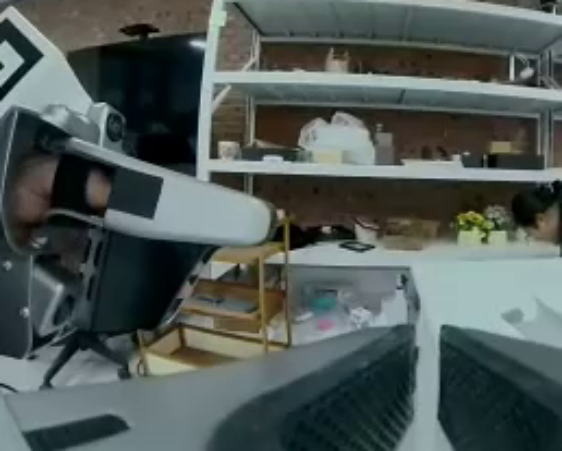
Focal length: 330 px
Looking through the camera, point (330, 181) is about 7 ft away.
Between point (136, 227) and point (558, 164), the distance is 8 ft.
The camera sees point (301, 290) at a depth of 7 ft.
Between point (153, 236) and point (443, 317), the distance is 2 ft.
The depth of point (151, 88) is 6 ft.
Looking at point (153, 236) and point (443, 317), the camera sits closer to point (153, 236).
